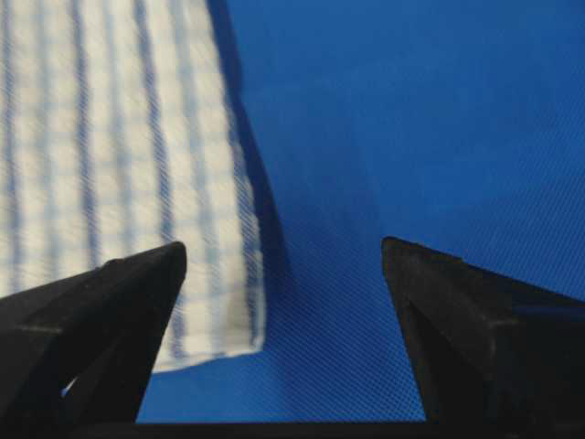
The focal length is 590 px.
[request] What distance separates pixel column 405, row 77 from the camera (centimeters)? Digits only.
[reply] 21.1
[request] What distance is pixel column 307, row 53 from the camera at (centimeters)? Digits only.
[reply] 21.5
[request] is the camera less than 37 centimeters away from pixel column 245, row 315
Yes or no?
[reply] Yes.
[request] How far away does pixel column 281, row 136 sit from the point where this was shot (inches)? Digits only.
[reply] 8.2
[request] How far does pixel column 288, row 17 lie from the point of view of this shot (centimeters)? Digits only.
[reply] 21.8
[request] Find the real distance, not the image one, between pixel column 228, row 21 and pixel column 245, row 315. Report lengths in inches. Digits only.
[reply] 4.2
